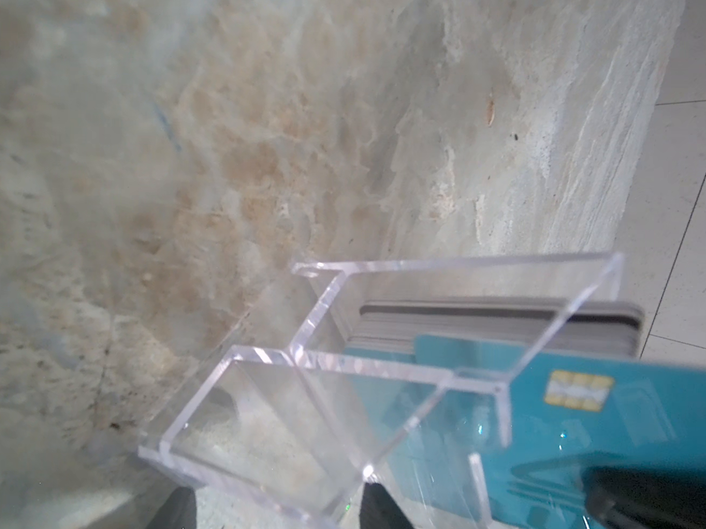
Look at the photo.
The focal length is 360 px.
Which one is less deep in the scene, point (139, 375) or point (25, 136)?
point (25, 136)

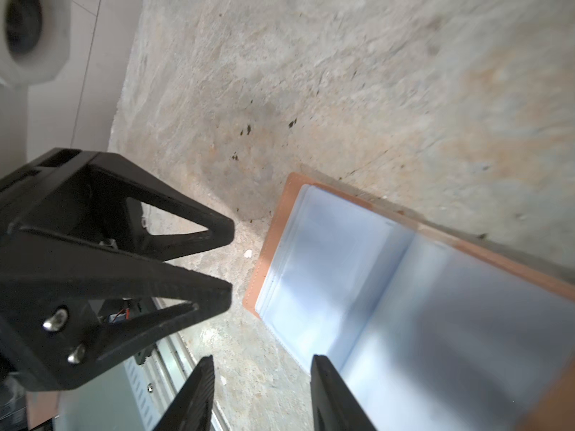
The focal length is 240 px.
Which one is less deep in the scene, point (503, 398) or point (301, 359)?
point (503, 398)

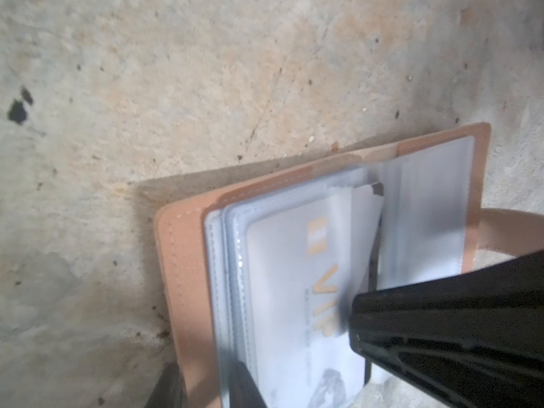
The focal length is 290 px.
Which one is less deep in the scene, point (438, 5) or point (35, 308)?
point (35, 308)

